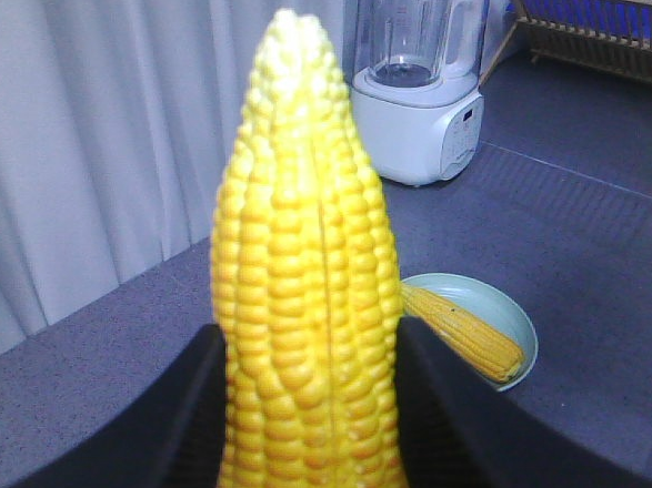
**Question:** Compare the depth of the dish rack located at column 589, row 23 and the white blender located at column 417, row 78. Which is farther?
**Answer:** the dish rack

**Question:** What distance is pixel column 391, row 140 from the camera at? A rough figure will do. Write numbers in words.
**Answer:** ninety-four centimetres

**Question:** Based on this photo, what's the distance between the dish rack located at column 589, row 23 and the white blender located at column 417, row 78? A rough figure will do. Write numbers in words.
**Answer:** fifty-six centimetres

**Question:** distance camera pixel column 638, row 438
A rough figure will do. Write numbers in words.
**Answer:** fifty-eight centimetres

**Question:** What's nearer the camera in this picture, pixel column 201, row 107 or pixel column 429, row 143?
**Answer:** pixel column 201, row 107

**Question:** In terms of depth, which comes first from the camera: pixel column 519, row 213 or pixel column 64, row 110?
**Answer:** pixel column 64, row 110

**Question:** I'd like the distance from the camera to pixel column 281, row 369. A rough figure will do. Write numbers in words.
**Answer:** ten centimetres

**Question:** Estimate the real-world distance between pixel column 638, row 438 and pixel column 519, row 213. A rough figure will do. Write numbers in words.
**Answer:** thirty-nine centimetres

